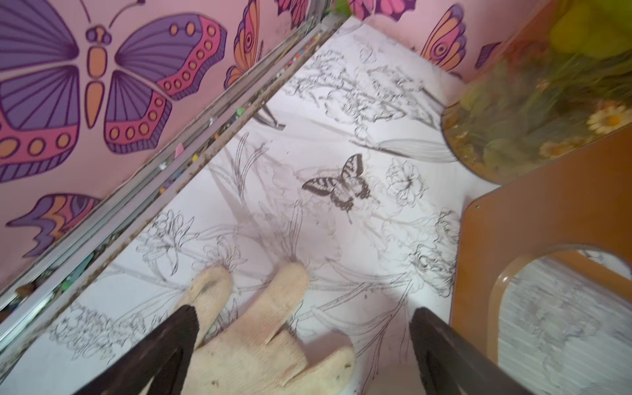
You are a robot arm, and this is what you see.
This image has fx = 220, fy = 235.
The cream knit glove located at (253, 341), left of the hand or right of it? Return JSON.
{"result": "left"}
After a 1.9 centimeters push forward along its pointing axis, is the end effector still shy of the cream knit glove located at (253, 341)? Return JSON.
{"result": true}
